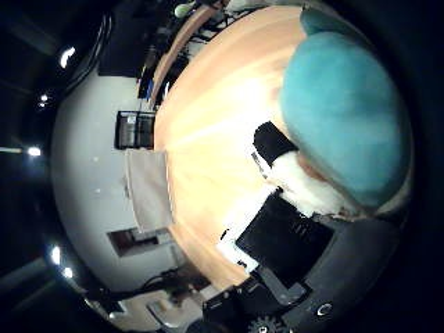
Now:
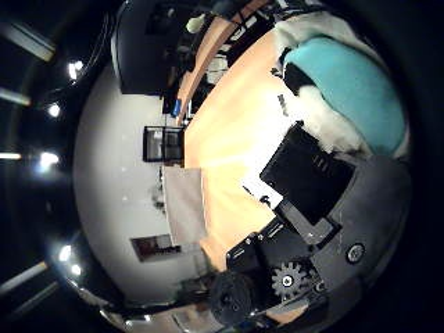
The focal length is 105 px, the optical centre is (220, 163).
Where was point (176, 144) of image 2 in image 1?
[150, 131]
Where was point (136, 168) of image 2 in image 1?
[108, 157]
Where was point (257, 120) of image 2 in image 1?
[217, 96]
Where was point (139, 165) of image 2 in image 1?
[111, 154]
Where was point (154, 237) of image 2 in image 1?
[129, 230]
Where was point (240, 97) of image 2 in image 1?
[206, 76]
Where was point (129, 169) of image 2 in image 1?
[102, 159]
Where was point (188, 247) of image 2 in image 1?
[164, 238]
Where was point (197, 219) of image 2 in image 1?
[163, 205]
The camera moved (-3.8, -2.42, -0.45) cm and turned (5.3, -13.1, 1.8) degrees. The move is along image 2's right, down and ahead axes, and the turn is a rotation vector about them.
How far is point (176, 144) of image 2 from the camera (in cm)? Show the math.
Same point in image 1: (150, 131)
Lens distortion: too large to triangulate
Depth ≈ 264.2 cm
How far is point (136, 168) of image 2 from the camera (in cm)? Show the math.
Same point in image 1: (108, 157)
Lens distortion: too large to triangulate
Depth ≈ 217.5 cm
